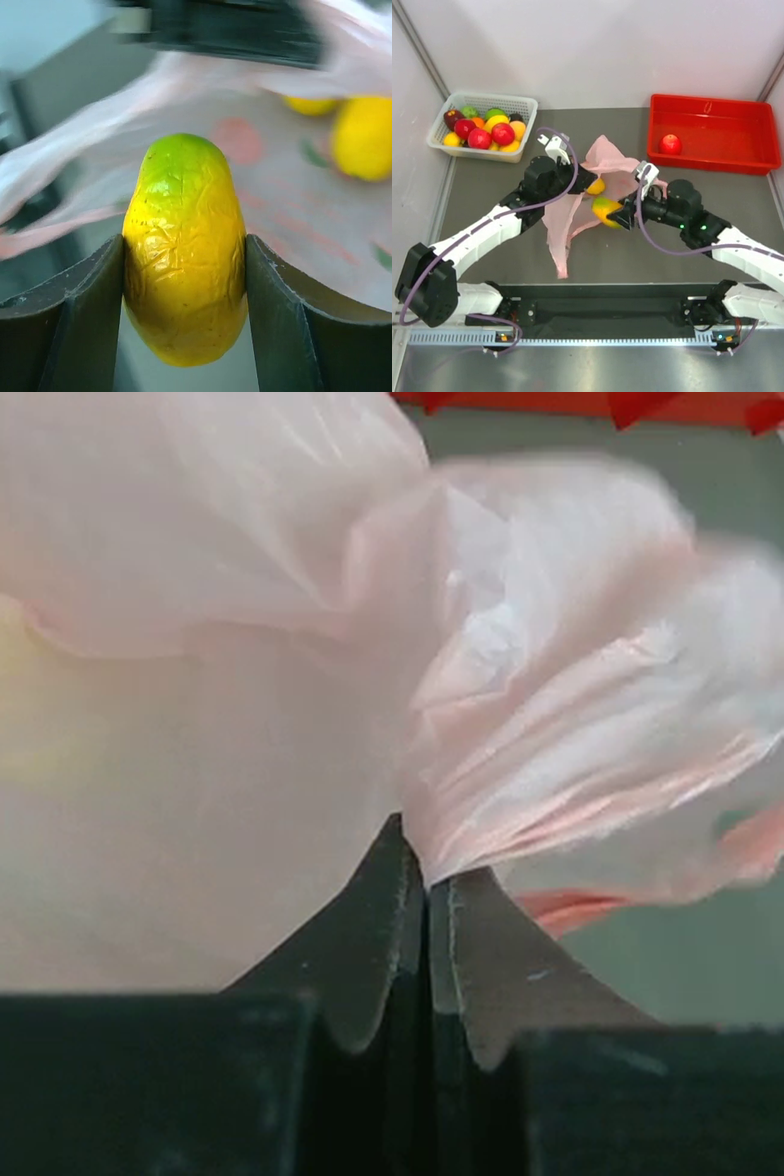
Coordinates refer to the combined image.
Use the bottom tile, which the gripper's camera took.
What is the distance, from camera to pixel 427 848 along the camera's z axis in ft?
0.43

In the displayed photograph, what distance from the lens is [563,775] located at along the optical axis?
141 millimetres

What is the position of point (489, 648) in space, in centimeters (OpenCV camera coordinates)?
(1.6, -2.2, 14.9)

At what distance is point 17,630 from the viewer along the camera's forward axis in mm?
287

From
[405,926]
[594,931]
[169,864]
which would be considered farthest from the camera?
[594,931]

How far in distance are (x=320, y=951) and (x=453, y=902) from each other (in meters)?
0.02

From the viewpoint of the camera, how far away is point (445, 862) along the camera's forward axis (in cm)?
12.6

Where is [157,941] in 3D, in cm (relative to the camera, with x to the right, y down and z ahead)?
(-7.3, 4.9, 30.1)

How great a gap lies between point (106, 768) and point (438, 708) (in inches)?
7.20

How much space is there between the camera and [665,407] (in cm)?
53.3

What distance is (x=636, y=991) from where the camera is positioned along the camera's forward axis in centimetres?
45.2

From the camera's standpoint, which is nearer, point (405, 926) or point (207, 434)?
point (405, 926)

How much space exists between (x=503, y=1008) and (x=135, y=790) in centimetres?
23.6

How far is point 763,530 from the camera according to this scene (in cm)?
60.8

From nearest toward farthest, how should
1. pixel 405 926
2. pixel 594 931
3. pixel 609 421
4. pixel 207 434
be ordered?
pixel 405 926
pixel 207 434
pixel 594 931
pixel 609 421

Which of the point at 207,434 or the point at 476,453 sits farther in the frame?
the point at 476,453

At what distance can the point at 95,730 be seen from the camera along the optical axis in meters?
0.30

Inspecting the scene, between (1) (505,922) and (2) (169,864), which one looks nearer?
(1) (505,922)

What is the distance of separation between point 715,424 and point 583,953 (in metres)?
0.37

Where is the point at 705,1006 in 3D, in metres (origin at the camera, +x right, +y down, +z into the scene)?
(0.159, 0.112, 0.479)

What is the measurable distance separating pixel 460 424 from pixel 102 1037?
0.47 m

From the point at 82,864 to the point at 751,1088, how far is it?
28.3cm

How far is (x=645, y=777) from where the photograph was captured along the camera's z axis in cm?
14.9
